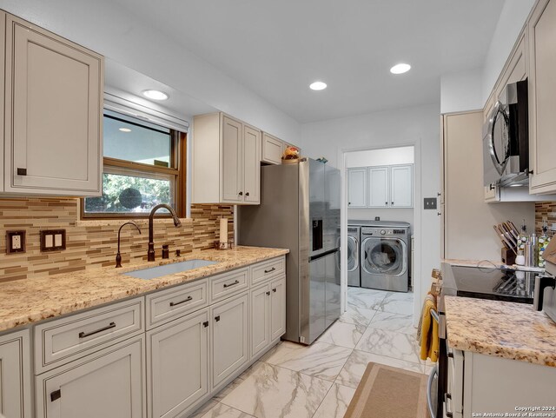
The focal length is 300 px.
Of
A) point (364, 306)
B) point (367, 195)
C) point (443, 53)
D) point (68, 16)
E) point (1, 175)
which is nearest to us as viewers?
point (1, 175)

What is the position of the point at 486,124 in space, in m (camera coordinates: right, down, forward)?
(1.16, -0.47, 1.67)

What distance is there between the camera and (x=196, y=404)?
1800 millimetres

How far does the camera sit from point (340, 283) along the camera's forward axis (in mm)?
3596

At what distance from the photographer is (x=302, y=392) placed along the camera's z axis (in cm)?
209

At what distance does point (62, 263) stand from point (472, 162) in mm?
2881

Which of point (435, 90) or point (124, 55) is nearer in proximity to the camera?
point (124, 55)

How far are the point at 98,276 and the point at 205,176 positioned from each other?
1.18 meters

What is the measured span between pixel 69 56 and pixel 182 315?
145cm

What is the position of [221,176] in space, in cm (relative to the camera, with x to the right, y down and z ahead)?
(-47, -27, 250)

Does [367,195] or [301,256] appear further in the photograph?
[367,195]

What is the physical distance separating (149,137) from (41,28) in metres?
1.05

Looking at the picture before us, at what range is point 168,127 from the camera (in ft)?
8.00

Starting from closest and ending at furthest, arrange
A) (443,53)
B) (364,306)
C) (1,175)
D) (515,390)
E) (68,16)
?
1. (515,390)
2. (1,175)
3. (68,16)
4. (443,53)
5. (364,306)

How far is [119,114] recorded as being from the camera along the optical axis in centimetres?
211

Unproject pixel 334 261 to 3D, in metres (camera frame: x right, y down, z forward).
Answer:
(0.66, 0.60, 3.46)

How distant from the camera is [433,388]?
1.45m

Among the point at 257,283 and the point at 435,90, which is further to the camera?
the point at 435,90

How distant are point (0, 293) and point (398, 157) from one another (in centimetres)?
500

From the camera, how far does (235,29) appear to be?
1952 millimetres

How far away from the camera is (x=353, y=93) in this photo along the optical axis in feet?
9.75

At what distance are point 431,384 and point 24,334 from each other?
172 cm

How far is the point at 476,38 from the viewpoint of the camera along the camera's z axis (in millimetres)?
2021
